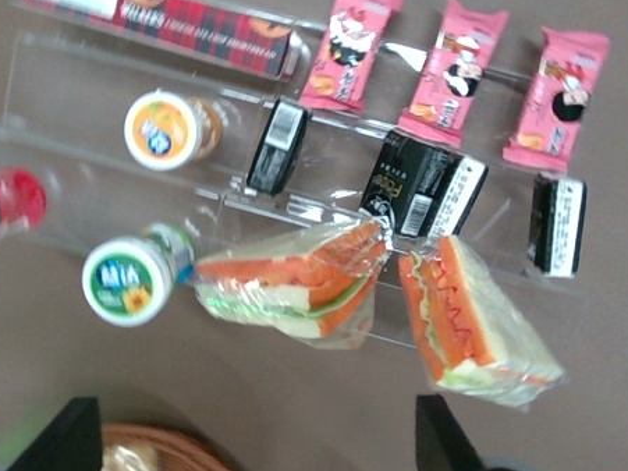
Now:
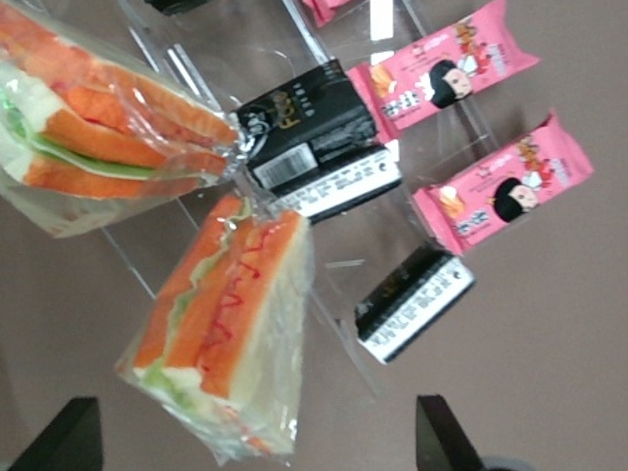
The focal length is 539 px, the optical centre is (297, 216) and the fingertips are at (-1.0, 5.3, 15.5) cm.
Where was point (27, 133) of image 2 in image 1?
[302, 313]
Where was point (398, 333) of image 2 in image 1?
[566, 252]
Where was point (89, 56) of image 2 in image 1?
[299, 257]
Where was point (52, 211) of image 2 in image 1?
[339, 338]
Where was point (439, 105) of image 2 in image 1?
[470, 94]
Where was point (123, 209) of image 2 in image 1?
[361, 312]
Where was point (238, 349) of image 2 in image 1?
[479, 333]
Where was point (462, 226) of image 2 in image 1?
[551, 149]
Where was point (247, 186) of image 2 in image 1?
[405, 243]
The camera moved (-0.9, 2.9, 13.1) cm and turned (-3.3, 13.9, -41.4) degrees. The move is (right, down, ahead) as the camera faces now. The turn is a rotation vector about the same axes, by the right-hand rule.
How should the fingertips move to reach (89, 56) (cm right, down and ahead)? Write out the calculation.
Same point in image 1: (299, 257)
Lens distortion: small
Corrected for the turn = (299, 257) rotated by (3.3, -13.9, 41.4) degrees = (159, 174)
Disparity in y = 174 - 56 = 118 px
Pixels from centre = 174 - 216 = -42 px
Depth = (focal length * move down - pixels from centre * move ahead) / disparity = (539 * 2.9 - (-42) * 13.1) / 118 = (1563.1 - (-550.2)) / 118 = 2113.3 / 118 = 17.9 cm
Right of the camera = (x - centre x) * depth / focal length = (89 - 297) * 17.9 / 539 = -6.9 cm
Down from the camera = (y - centre y) * depth / focal length = (56 - 216) * 17.9 / 539 = -5.3 cm
Offset = (right, down, depth) - fingertips = (-6.9, -5.3, 17.9) - (-1.0, 5.3, 15.5) = (-5.9, -10.6, 2.4) cm
Between the fingers? no
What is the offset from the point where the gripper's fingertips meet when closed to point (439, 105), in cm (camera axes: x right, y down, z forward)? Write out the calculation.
Same point in image 1: (470, 94)
Lens distortion: small
Corrected for the turn = (470, 94) rotated by (3.3, -13.9, 41.4) degrees = (390, 166)
Disparity in y = 166 - 105 = 61 px
Pixels from centre = 166 - 216 = -50 px
Depth = (focal length * move down - pixels from centre * move ahead) / disparity = (539 * 2.9 - (-50) * 13.1) / 61 = (1563.1 - (-655)) / 61 = 2218.1 / 61 = 36.4 cm
Right of the camera ≈ 9.7 cm
Down from the camera ≈ -7.6 cm
Offset = (right, down, depth) - fingertips = (9.7, -7.6, 36.4) - (-1.0, 5.3, 15.5) = (10.7, -12.9, 20.9) cm
Between the fingers? no
